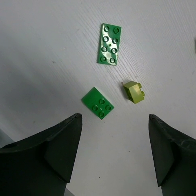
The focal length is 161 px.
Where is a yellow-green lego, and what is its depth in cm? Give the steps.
Pixel: (134, 91)
Opposite edges: (130, 81), (139, 102)
Apparent size = √((139 - 130)² + (102 - 81)²) = 23 px
Actual size ≈ 4.0 cm
Distance from the camera = focal length · actual size / apparent size = 161 · 4.0 / 23 = 28.0 cm
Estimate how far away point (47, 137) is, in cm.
8.8
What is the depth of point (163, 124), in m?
0.11
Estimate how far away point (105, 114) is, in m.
0.28
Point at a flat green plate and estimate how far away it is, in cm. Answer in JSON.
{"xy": [109, 43], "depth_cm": 26.3}
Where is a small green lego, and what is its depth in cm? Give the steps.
Pixel: (98, 103)
Opposite edges: (87, 93), (107, 114)
Apparent size = √((107 - 87)² + (114 - 93)²) = 29 px
Actual size ≈ 5.0 cm
Distance from the camera = focal length · actual size / apparent size = 161 · 5.0 / 29 = 27.8 cm
